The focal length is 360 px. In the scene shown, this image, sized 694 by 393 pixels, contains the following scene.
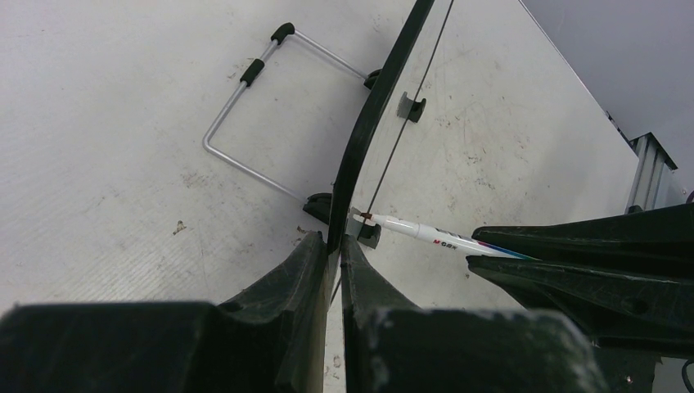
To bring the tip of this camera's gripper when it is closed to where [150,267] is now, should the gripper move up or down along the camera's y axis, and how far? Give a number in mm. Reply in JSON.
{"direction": "down", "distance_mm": 29}

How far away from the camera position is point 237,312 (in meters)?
0.068

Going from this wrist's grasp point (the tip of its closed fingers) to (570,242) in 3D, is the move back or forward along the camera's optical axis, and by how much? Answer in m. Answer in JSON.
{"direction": "forward", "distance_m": 0.047}

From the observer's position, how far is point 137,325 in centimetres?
3.3

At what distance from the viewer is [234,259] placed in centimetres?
26.9

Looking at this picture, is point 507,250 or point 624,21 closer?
point 507,250

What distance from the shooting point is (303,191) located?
31.1 centimetres

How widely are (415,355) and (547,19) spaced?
813 mm

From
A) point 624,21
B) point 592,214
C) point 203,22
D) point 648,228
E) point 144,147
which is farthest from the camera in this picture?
point 624,21

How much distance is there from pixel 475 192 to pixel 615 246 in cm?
23.0

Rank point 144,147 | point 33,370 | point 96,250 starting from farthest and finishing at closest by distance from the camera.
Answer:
point 144,147
point 96,250
point 33,370

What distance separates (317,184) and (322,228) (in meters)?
0.040

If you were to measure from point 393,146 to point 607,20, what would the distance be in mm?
526

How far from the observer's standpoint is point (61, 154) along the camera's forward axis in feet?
0.772

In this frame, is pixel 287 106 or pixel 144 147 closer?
pixel 144 147

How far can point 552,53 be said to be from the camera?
0.607 meters

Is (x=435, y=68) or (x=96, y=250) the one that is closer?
(x=96, y=250)

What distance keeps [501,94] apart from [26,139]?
0.518 m

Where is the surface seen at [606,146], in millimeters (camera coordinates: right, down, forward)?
(449, -93, 602)

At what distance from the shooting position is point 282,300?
0.256ft

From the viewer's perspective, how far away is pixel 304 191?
1.023ft

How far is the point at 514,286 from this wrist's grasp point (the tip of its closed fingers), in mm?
130

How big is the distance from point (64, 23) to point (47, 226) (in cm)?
15.4

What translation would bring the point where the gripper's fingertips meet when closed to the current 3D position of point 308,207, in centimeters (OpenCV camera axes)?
(-2.6, -1.1, 15.4)

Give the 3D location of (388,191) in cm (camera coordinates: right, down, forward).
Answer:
(4.3, -1.0, 35.6)

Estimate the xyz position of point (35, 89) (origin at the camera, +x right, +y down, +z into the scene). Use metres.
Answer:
(-0.211, -0.076, 0.239)

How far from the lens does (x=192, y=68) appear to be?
11.63 inches
